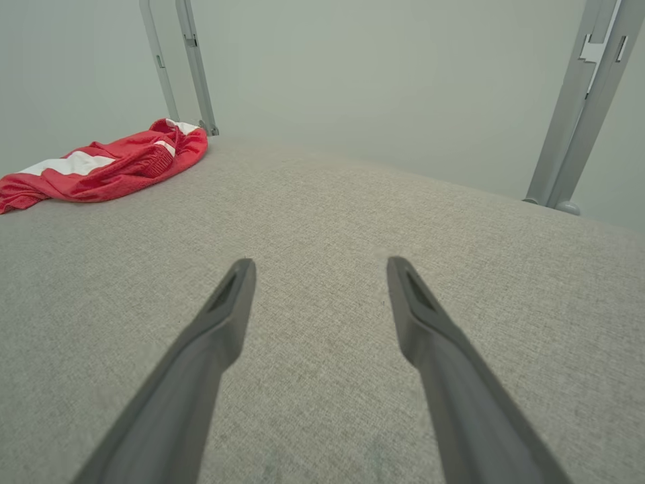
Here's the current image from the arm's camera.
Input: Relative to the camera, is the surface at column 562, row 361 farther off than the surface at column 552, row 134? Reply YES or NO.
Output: NO
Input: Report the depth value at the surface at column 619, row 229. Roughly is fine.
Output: 31 centimetres
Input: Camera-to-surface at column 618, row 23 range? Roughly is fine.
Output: 45 centimetres
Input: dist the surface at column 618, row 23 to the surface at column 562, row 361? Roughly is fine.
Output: 54 centimetres
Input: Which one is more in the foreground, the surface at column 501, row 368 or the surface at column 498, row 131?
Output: The surface at column 501, row 368
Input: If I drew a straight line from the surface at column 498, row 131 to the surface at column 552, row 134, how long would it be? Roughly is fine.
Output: 8 centimetres
